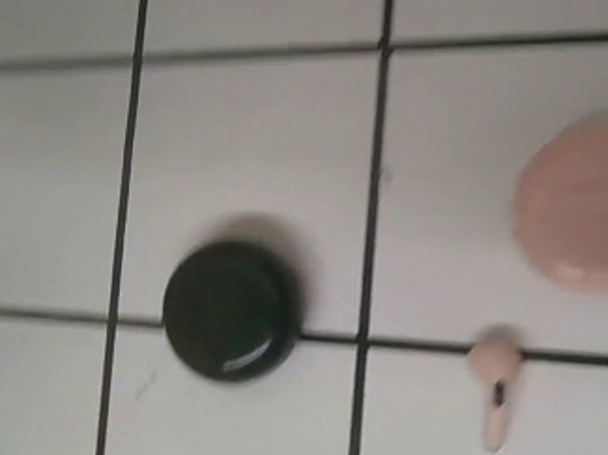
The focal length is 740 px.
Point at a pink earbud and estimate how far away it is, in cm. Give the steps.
Pixel: (496, 362)
Edge pixels: (494, 336), (494, 452)
Apparent size = 452 − 336 = 116 px
Actual size ≈ 3.6 cm
Distance = focal length × actual size ÷ apparent size = 740 × 3.6 ÷ 116 = 23.0 cm
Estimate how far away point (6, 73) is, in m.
0.302
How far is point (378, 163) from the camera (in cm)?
24.9
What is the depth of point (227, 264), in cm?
24.4
